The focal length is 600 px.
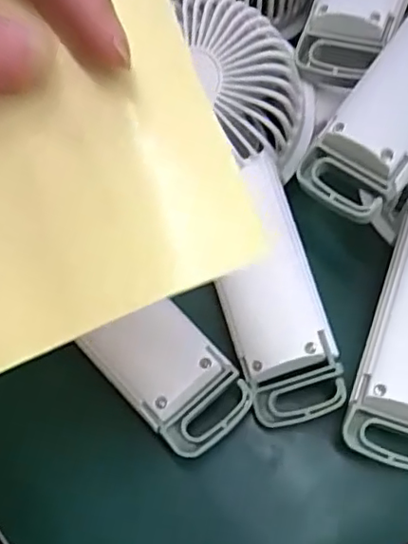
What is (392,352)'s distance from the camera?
0.750 feet

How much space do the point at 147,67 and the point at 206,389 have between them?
4.84 inches

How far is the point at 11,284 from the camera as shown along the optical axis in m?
0.16

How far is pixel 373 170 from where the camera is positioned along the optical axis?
0.766 feet

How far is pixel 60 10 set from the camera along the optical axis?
16.0cm

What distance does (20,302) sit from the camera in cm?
16.1

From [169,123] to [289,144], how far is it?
111 mm

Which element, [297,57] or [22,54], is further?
[297,57]

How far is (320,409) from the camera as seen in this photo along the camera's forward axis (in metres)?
0.24

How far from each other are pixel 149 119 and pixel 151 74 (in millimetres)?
11

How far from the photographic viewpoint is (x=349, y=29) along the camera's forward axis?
263mm

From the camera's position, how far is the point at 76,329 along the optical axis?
158 millimetres

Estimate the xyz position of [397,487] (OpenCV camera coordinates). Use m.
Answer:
(0.084, 0.094, 0.245)

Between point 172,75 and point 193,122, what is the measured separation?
0.042 ft

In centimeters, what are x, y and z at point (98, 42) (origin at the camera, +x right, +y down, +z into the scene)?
(-2.5, -5.6, 15.8)

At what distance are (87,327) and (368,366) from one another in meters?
0.12

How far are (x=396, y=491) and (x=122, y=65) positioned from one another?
0.20 meters

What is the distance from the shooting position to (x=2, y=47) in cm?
16.9

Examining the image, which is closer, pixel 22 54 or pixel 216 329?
pixel 22 54

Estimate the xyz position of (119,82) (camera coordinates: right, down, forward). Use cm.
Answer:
(-2.1, -4.8, 16.4)
